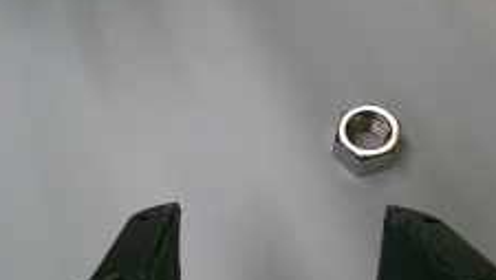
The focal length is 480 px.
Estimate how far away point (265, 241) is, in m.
0.165
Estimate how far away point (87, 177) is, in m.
0.184
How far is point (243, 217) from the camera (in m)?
0.170
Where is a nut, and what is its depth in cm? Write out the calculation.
Position in the image: (364, 159)
Edges: (358, 175), (375, 106)
Apparent span = sqrt((375 - 358)^2 + (175 - 106)^2) = 71 px
Physical span ≈ 2.4 cm
Distance = focal length * physical span / apparent span = 480 * 2.4 / 71 = 16.2 cm
